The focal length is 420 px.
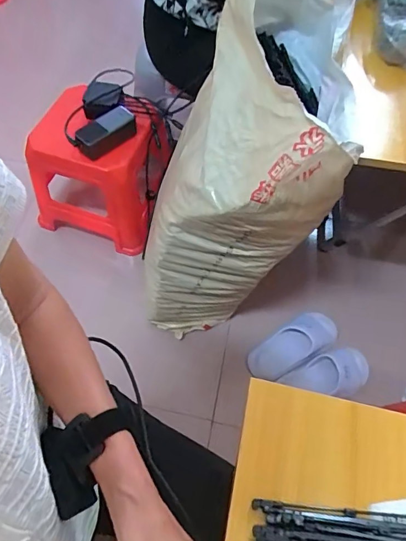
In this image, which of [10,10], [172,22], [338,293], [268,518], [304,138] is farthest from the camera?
[10,10]

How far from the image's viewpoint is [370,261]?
3.603ft

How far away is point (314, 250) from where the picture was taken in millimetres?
1148

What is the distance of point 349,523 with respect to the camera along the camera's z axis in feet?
1.22

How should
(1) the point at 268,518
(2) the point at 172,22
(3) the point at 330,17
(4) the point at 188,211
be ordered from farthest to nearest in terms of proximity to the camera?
(2) the point at 172,22, (3) the point at 330,17, (4) the point at 188,211, (1) the point at 268,518

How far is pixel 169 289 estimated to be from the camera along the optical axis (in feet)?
2.79

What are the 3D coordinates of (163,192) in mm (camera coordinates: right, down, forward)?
(-70, -139, 735)

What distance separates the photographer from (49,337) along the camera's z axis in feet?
1.16

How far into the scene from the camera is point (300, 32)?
2.485 feet

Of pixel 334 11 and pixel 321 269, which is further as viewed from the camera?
pixel 321 269

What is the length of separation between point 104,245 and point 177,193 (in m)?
0.49

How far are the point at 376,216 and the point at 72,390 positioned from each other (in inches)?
36.04

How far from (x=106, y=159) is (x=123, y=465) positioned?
2.224 ft

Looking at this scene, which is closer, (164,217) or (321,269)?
(164,217)

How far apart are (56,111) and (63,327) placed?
68.2 centimetres

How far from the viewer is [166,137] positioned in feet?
2.99

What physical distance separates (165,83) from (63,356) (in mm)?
806

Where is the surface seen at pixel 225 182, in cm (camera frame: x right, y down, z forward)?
(3.1, -12.2, 57.9)

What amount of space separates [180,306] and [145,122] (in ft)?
1.35

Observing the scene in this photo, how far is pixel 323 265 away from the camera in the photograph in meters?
1.13

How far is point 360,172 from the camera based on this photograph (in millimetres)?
990

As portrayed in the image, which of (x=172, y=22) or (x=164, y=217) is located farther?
(x=172, y=22)

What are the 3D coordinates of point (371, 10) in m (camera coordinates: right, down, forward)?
(0.330, -0.510, 0.810)
